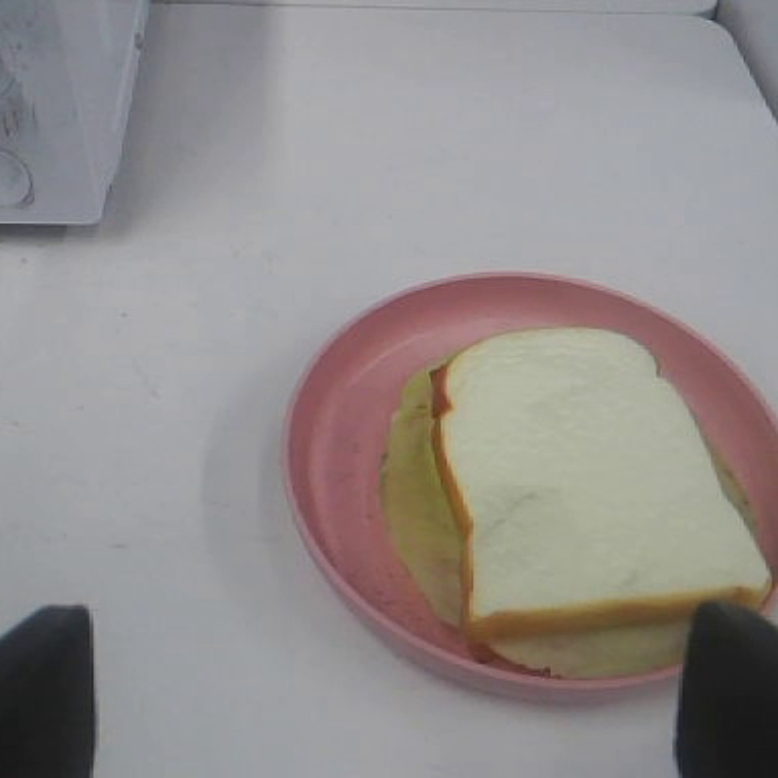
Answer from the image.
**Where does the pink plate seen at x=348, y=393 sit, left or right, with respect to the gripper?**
left

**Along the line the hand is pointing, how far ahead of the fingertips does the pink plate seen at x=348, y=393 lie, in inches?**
12.7

